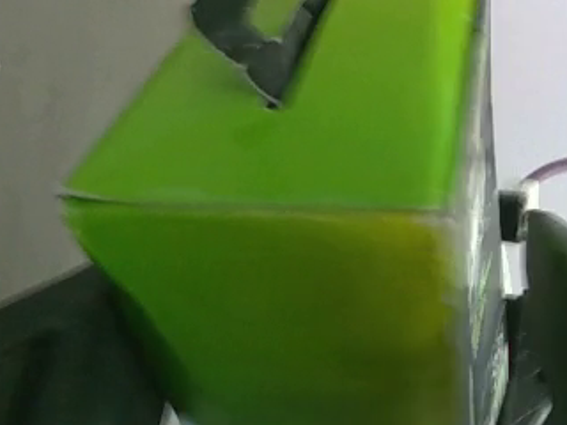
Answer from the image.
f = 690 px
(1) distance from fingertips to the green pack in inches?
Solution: 2.7 inches
